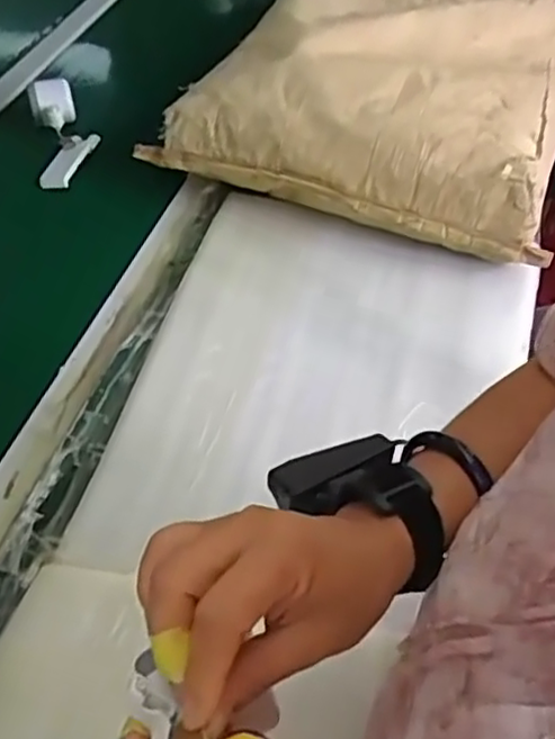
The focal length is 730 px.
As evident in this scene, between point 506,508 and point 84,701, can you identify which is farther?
point 84,701

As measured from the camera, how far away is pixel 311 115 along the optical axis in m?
0.79

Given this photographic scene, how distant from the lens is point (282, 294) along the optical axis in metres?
0.81

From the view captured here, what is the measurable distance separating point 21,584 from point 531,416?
423mm

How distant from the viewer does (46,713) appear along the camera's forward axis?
55.0cm

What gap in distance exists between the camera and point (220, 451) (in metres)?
0.70

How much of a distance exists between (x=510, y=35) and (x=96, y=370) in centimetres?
75.8

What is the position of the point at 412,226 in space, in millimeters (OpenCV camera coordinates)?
(153, -162, 809)

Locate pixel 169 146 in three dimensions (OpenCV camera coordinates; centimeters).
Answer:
(-12.7, -26.2, 84.0)

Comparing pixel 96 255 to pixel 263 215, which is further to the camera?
pixel 96 255

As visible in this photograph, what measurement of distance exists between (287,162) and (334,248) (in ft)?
0.37

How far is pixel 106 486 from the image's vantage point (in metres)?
0.66

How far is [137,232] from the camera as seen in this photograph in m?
1.02

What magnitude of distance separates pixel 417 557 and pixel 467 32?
2.882 ft

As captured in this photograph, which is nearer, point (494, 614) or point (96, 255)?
point (494, 614)

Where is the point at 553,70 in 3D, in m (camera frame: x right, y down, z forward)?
(0.395, -0.429, 0.997)

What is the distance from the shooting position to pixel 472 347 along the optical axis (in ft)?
2.59

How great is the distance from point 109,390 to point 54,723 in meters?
0.29

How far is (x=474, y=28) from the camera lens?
1007 mm

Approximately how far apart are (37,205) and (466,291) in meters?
0.58

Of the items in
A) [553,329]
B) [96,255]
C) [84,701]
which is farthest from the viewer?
[96,255]

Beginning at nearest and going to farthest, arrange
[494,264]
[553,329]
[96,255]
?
[553,329]
[494,264]
[96,255]

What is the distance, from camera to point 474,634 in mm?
300
